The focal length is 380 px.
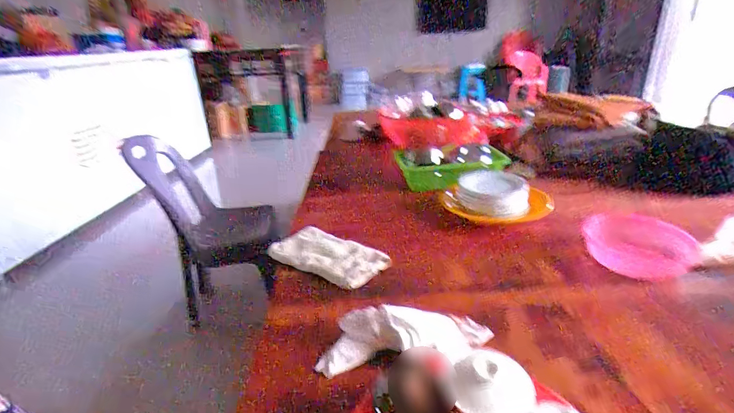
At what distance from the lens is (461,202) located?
34.72 inches

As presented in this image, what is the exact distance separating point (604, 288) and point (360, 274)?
15.97 inches

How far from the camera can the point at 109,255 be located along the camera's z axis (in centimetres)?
168.1

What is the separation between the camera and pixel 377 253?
2.419 ft

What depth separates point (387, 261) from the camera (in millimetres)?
720

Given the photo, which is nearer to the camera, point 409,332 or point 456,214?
point 409,332

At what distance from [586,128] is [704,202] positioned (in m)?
0.346

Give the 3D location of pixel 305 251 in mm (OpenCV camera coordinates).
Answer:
(-127, 92, 782)

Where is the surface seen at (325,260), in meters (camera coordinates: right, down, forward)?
(-0.082, 0.106, 0.743)

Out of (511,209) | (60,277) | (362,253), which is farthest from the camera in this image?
(60,277)

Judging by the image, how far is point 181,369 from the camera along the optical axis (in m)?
1.497

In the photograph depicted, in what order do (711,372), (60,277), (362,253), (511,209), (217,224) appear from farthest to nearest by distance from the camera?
(60,277) > (217,224) > (511,209) > (362,253) > (711,372)

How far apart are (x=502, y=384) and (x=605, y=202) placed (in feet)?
2.597

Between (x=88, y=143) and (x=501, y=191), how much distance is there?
226.6 centimetres

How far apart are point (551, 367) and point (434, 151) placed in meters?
0.752

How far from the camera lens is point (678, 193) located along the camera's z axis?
960mm

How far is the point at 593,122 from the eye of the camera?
3.683ft

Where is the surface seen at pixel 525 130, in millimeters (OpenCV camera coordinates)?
(548, -263, 1318)

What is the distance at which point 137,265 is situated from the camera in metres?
1.708

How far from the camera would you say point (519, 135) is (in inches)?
52.58

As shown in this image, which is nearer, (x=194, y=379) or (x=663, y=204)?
(x=663, y=204)

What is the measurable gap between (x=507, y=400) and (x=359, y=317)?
0.755 feet

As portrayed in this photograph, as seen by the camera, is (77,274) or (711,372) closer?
(711,372)
